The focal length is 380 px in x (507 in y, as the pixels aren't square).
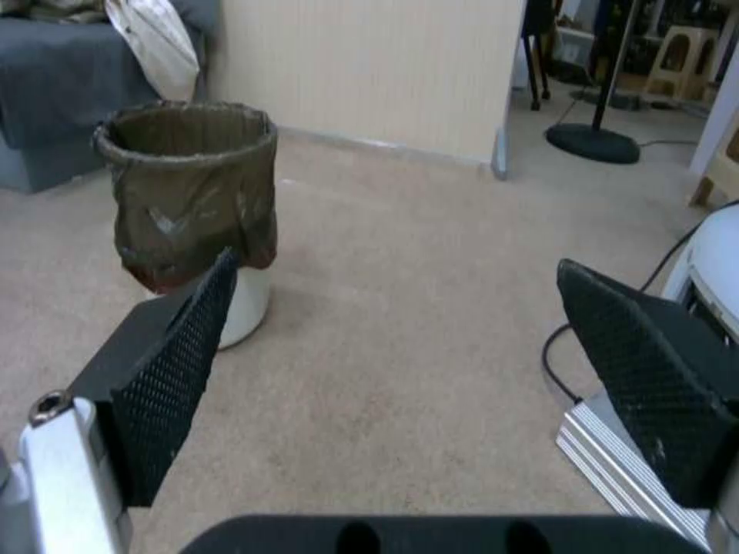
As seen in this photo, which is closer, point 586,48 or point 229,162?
point 229,162

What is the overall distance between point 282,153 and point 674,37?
11.573 ft

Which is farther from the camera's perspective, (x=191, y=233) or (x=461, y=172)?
(x=461, y=172)

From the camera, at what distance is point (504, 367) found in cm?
61.9

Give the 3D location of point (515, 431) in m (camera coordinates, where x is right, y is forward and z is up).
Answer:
(0.201, 0.525, -0.164)

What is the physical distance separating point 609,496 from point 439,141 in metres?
1.134

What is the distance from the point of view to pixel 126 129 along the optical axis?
582 millimetres

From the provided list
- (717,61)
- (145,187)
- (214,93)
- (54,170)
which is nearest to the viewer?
(145,187)

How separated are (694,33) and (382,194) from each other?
3353 millimetres

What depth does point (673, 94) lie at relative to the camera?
319.3 centimetres

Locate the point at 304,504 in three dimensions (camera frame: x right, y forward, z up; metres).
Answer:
(-0.076, 0.426, -0.196)

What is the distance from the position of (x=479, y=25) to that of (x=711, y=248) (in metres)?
0.950

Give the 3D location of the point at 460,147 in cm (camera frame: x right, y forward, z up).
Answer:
(33.6, 142.0, 36.1)

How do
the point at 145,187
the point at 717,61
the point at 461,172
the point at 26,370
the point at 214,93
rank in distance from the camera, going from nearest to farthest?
the point at 145,187 < the point at 26,370 < the point at 461,172 < the point at 214,93 < the point at 717,61

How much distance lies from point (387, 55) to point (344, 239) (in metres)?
0.705

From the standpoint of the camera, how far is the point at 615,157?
1594mm

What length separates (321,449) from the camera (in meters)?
0.480

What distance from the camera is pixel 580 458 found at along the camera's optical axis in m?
0.486

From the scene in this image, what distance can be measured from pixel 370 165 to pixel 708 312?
957 mm

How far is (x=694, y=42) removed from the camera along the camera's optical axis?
2972 mm

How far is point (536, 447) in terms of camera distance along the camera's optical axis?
508mm

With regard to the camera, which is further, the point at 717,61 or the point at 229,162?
the point at 717,61

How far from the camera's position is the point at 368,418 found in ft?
1.717
